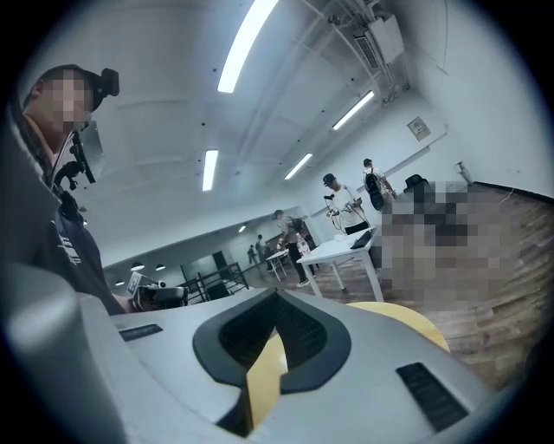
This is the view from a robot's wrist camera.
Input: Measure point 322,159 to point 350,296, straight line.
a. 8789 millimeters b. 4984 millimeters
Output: b
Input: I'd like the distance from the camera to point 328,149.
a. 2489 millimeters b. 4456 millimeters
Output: b
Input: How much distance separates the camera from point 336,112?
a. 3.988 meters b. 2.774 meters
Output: b
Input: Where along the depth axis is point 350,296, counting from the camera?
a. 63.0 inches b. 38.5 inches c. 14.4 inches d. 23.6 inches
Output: a
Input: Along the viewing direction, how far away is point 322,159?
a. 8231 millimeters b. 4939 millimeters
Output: b
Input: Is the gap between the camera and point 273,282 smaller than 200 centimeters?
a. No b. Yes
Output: a
